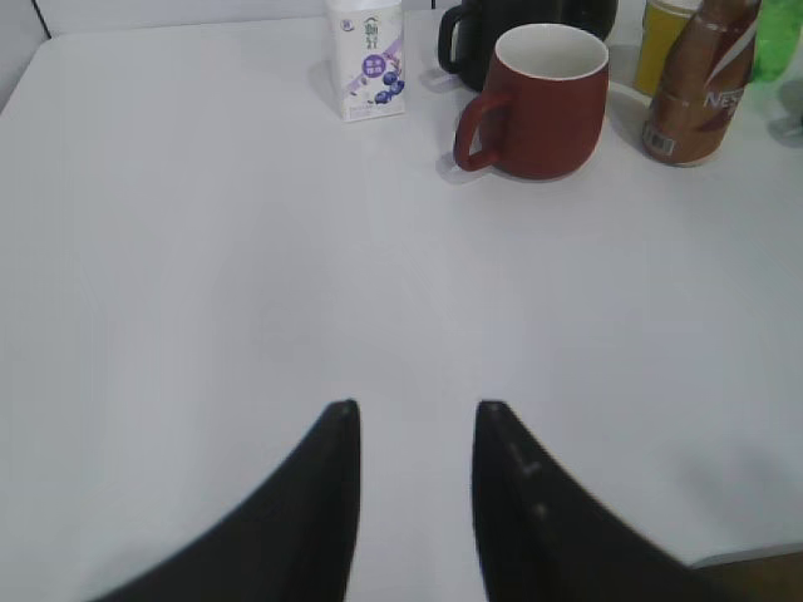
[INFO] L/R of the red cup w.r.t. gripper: right
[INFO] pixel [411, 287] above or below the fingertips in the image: above
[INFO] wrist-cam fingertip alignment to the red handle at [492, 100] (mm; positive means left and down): -56, -38
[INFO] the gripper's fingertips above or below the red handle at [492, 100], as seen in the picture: below
